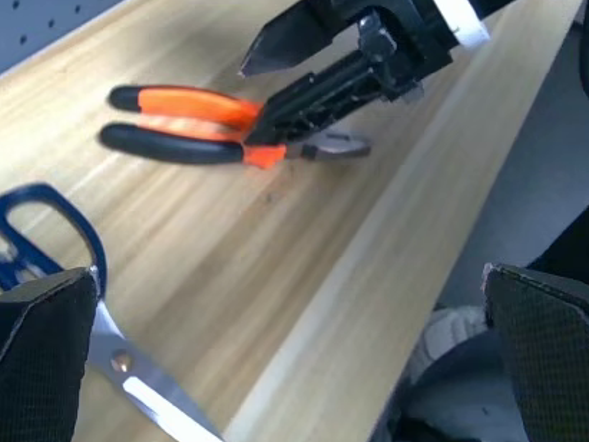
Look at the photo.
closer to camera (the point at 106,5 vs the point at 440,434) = the point at 106,5
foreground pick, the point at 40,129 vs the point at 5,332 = the point at 5,332
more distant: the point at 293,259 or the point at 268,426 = the point at 293,259
